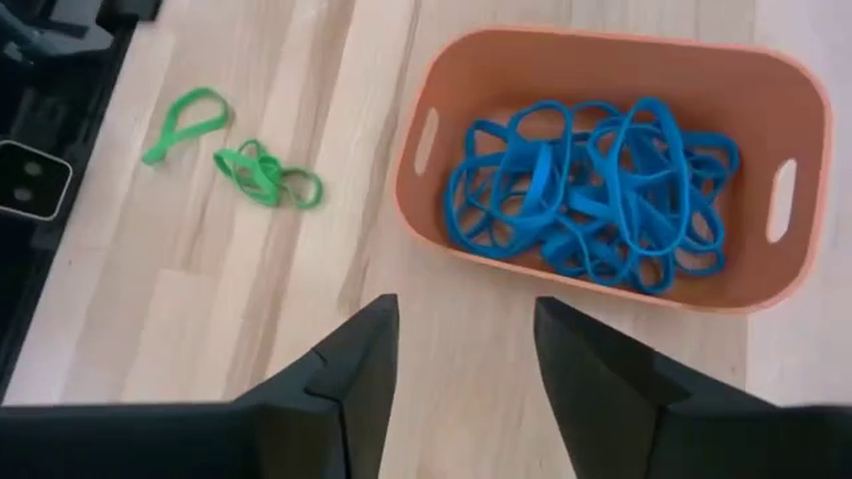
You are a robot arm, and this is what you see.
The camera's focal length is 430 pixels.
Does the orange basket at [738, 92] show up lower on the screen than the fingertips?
no
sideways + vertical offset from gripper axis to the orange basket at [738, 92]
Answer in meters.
right: 0.119 m; up: 0.051 m
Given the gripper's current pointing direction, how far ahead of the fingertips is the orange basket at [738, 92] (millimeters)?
about 93 mm
